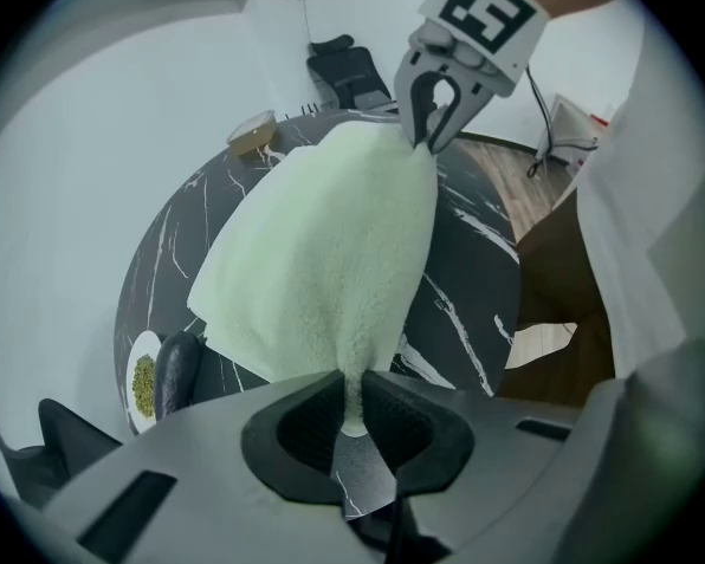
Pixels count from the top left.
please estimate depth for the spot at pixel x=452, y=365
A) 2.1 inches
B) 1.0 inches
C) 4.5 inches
C)
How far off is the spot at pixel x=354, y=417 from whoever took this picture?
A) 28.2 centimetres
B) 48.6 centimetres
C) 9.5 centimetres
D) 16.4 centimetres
C)
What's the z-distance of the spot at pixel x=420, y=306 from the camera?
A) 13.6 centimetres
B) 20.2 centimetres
A)
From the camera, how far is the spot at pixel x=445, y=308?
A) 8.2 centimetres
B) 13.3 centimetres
B)
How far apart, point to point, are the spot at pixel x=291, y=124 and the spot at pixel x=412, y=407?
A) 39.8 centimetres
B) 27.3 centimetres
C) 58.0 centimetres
C)
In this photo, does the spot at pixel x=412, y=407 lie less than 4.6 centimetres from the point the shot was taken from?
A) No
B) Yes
A)
